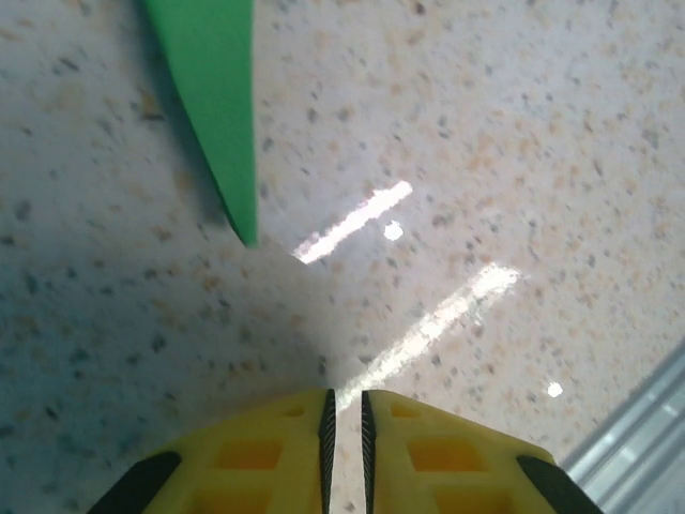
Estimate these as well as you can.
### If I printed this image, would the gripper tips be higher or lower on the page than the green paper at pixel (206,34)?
lower

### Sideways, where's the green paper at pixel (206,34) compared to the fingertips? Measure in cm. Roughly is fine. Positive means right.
-2

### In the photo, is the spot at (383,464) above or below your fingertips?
below

